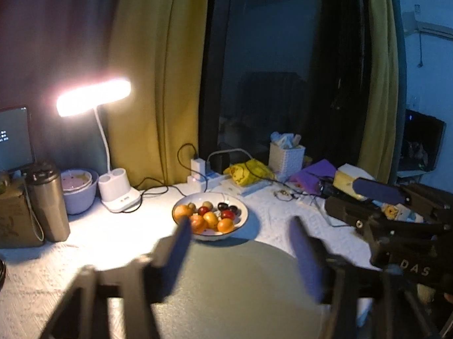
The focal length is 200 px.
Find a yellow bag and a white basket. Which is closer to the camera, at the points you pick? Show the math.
Yellow bag: at (248, 173), depth ≈ 59.5 cm
White basket: at (285, 163), depth ≈ 67.4 cm
Comparison: 59.5 < 67.4
Closer: yellow bag
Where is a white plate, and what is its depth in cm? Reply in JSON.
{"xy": [197, 198], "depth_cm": 51.6}
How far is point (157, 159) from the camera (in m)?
0.553
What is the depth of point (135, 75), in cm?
40.2
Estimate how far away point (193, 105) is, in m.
0.520
